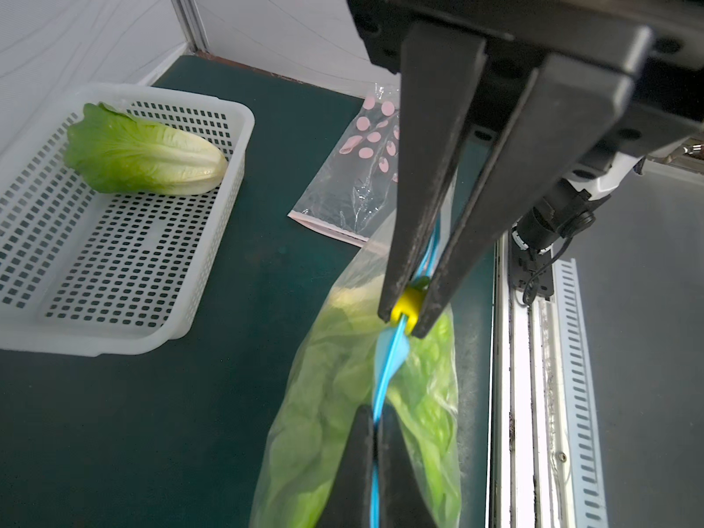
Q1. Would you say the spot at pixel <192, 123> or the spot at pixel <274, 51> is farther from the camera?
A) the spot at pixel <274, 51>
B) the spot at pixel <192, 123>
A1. A)

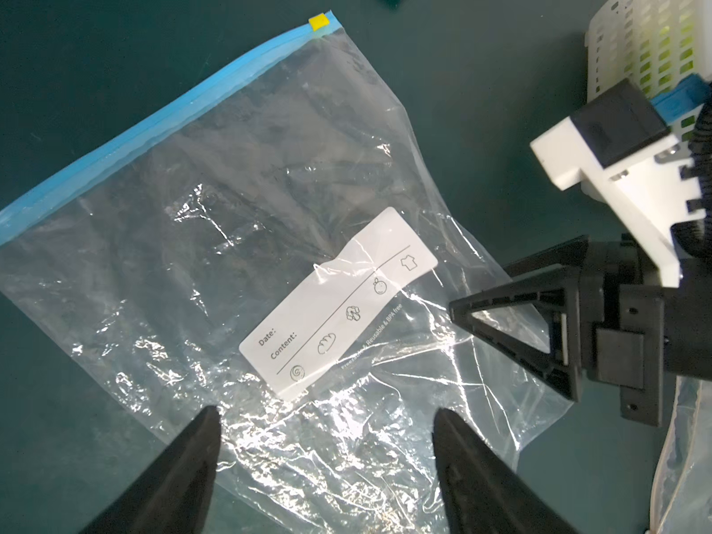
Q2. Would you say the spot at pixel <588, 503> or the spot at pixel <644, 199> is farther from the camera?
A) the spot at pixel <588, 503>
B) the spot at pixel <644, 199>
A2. A)

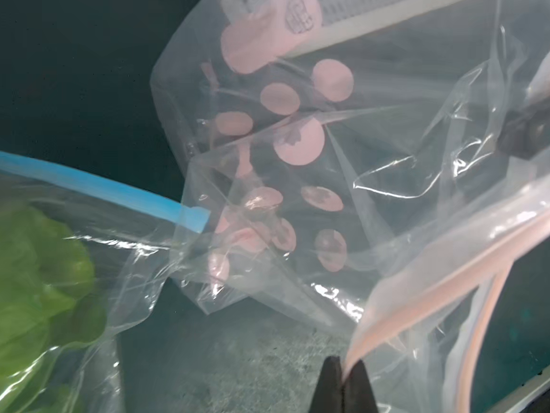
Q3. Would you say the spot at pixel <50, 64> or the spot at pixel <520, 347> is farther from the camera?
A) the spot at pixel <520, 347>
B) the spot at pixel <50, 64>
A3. A)

